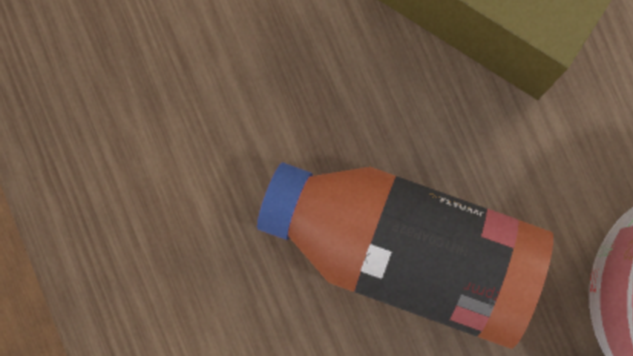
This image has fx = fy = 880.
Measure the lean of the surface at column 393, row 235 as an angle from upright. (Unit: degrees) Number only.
88
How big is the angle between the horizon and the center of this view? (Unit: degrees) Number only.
83
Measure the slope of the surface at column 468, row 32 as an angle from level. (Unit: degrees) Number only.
90
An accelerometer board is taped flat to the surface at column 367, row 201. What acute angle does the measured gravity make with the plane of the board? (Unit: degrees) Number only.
67
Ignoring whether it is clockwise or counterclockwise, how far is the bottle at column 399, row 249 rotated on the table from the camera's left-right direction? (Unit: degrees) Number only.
20
